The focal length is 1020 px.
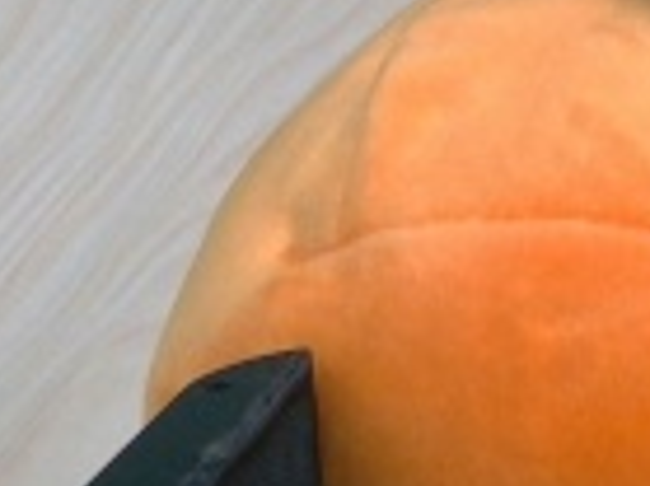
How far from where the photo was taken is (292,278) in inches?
3.76

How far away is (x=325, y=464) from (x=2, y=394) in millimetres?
164

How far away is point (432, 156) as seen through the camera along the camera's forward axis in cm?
9.2

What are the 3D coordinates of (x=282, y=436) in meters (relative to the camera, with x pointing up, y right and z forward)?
(-0.016, -0.003, 0.085)

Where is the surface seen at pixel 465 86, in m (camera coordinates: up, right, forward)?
(0.014, 0.013, 0.095)

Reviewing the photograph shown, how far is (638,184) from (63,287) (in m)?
0.20

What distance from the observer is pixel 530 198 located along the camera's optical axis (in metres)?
0.09

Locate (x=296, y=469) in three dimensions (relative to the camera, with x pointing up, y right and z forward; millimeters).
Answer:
(-19, -2, 88)

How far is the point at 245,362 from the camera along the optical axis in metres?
0.09

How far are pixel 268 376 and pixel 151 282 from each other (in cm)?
16.9

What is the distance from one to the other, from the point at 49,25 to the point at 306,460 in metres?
0.28

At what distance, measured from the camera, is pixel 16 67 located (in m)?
0.33

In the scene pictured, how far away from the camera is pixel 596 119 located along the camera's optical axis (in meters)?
0.09

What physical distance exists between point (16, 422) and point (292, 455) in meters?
0.16

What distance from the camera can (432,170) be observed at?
0.300 ft

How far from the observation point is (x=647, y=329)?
0.266 ft

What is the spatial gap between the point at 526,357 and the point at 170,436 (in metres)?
0.03

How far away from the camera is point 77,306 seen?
25.5 centimetres
